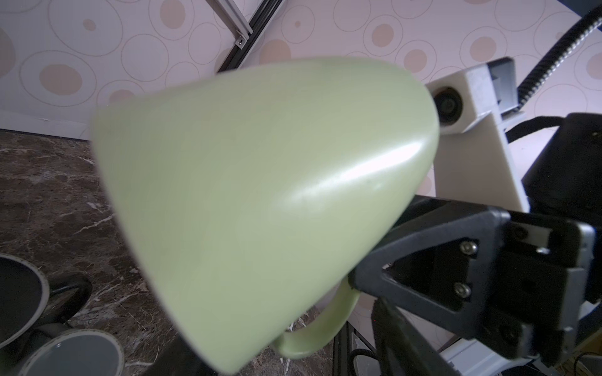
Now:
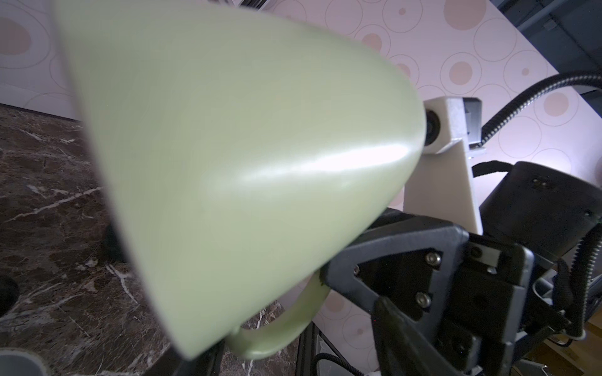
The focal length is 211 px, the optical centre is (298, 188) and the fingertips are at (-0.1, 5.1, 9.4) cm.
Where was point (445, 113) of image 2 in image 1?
[466, 89]
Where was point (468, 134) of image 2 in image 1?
[499, 102]
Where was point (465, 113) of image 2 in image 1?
[492, 80]
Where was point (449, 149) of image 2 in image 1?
[477, 125]
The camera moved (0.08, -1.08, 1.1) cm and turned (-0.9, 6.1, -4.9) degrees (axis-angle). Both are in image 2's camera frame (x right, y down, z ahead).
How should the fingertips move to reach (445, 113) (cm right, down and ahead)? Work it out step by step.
Same point in image 1: (466, 89)
Lens distortion: small, but non-square pixels can throw off triangulation
Depth ≈ 12.4 cm
Right of the camera ≈ 8.7 cm
Down from the camera ≈ -4.1 cm
Offset = (right, down, depth) − fingertips = (8.7, -4.1, 12.4) − (-0.1, 5.1, 9.4) = (8.8, -9.2, 3.0) cm
If I closed now, would that point be between the fingertips? no
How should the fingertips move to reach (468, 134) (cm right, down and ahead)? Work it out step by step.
Same point in image 1: (499, 102)
Lens distortion: small, but non-square pixels can throw off triangulation
Depth ≈ 13.3 cm
Right of the camera ≈ 10.8 cm
Down from the camera ≈ -3.2 cm
Offset = (right, down, depth) − fingertips = (10.8, -3.2, 13.3) − (-0.1, 5.1, 9.4) = (10.9, -8.3, 3.9) cm
If I closed now, would that point be between the fingertips? no
